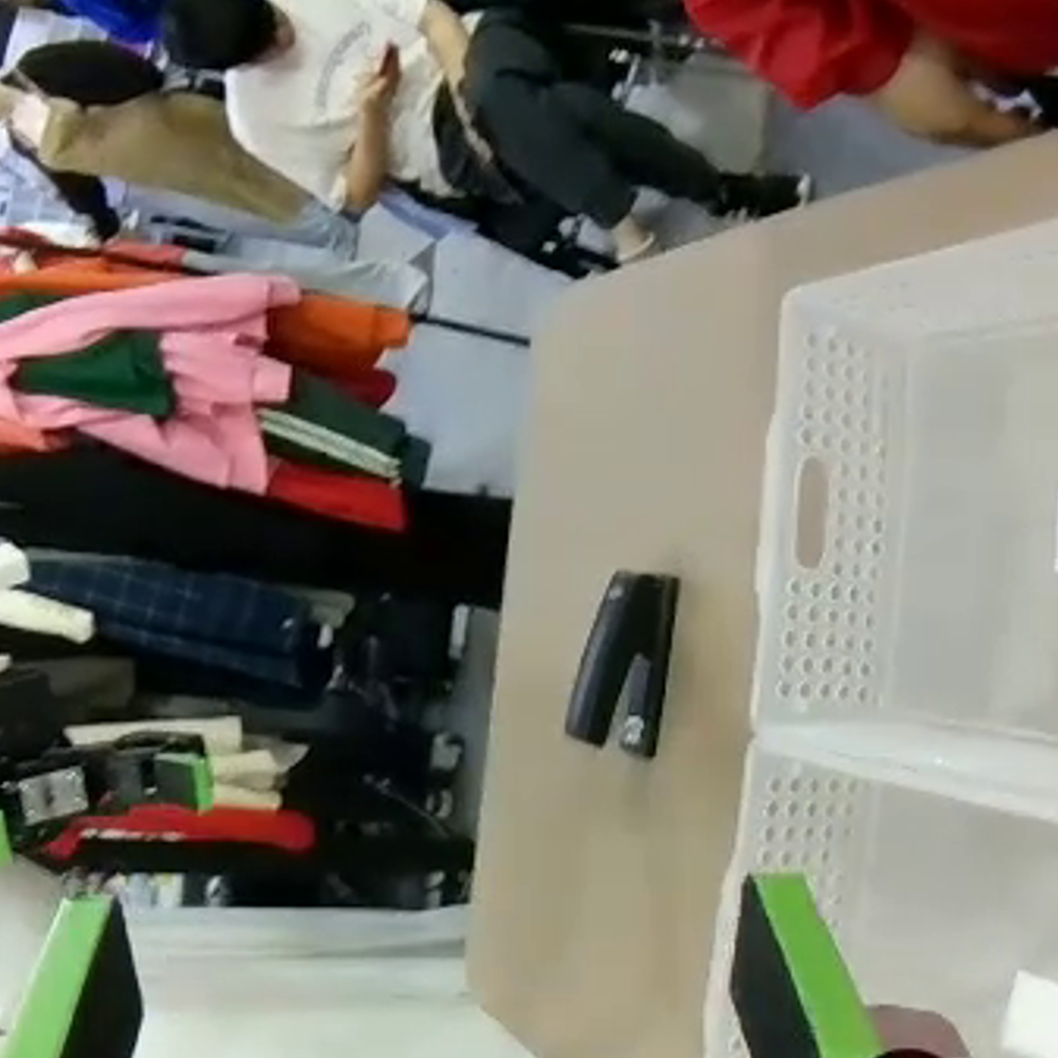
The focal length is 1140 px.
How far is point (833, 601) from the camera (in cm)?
51.9
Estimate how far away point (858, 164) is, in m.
1.750
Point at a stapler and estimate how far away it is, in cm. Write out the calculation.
Position in the image: (620, 663)
Edges: (583, 657), (667, 668)
Span in pixels = √((667 − 583)² + (668 − 657)²) = 85 px
Physical span ≈ 5.5 cm
Depth = focal length × physical span / span in pixels = 1140 × 5.5 / 85 = 73.8 cm
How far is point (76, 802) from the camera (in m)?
0.510
